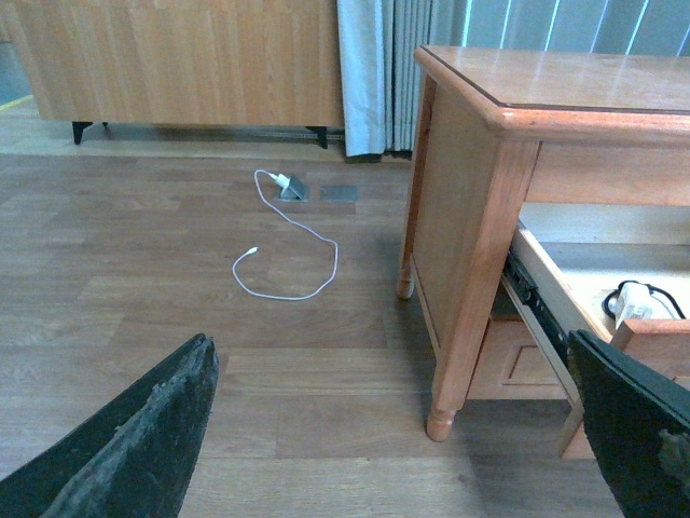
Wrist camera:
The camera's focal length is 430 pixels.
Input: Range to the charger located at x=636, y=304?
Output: 40.2 cm
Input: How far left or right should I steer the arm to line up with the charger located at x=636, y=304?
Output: 26.5 cm to the right
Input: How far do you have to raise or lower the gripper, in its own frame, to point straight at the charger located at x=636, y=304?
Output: 16.6 cm down
